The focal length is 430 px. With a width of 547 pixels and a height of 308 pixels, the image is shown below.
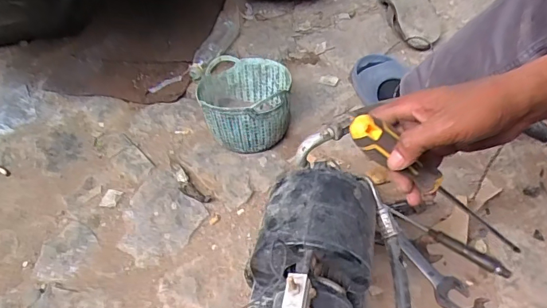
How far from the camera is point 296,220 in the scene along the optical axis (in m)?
0.45

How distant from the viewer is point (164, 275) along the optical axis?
0.73m

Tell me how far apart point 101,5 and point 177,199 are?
74.2 centimetres

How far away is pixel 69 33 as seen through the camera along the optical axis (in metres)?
1.25

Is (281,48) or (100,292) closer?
(100,292)

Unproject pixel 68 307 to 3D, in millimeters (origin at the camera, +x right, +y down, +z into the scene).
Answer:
(-327, 244, 692)

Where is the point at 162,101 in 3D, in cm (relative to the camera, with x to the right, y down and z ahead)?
(-25.4, -12.0, 99.5)

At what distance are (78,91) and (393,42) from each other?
771 millimetres

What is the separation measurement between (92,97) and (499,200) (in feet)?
2.88

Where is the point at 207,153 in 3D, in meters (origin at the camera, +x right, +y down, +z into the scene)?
(-0.136, -0.002, 0.891)

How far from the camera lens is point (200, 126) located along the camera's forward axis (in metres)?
0.96

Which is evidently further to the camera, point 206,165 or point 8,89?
point 8,89

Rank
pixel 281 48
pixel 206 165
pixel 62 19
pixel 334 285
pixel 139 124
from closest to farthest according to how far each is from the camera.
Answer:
pixel 334 285, pixel 206 165, pixel 139 124, pixel 281 48, pixel 62 19

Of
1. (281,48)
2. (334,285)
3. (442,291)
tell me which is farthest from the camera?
(281,48)

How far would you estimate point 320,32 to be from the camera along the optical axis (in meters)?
1.15

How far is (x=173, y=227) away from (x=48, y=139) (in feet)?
1.25

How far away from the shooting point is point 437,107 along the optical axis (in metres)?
0.36

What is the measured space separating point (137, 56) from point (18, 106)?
292 mm

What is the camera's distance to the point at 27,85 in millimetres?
1036

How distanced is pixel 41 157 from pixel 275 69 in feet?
1.71

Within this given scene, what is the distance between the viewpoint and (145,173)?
869mm

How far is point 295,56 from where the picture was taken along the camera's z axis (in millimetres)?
1095

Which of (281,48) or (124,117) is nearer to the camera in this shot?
(124,117)
